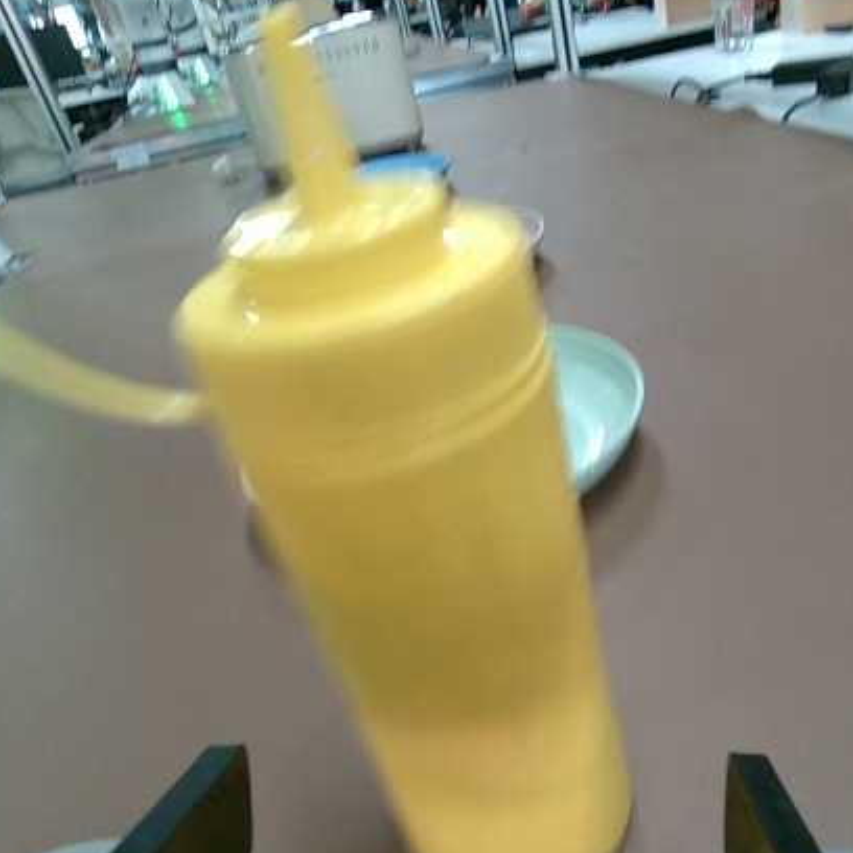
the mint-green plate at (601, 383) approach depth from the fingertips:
27.0 centimeters
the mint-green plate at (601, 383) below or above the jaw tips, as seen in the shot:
Above
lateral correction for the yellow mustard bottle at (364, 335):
Left by 1.7 centimeters
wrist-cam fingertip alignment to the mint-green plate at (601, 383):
Right by 4.1 centimeters / up by 7.7 centimeters
